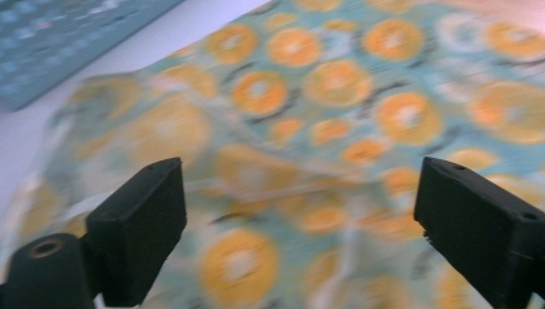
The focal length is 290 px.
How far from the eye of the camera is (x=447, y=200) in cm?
8.1

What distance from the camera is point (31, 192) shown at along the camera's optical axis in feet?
0.740

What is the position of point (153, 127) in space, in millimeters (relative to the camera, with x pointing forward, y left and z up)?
(236, 97, 22)

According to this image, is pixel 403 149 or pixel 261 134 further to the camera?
pixel 261 134

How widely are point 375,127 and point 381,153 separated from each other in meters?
0.021

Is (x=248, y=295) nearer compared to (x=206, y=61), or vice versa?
(x=248, y=295)

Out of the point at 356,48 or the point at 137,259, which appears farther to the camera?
the point at 356,48

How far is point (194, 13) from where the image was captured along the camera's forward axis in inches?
12.44

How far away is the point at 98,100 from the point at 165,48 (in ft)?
0.269

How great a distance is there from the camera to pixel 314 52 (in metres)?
0.255

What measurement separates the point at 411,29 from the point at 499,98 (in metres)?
0.093

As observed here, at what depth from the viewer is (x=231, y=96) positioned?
9.60 inches

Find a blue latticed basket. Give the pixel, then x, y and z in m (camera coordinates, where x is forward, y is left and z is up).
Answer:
(53, 44), at (0.260, 0.198, 0.100)

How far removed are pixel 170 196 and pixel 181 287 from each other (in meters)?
0.101

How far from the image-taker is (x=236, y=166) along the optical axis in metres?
0.205

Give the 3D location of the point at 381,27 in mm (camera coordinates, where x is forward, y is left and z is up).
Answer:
(256, -97, 114)

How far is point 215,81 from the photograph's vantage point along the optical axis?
0.843 ft

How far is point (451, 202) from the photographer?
79 mm

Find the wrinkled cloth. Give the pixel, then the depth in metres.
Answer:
(305, 150), 0.208 metres
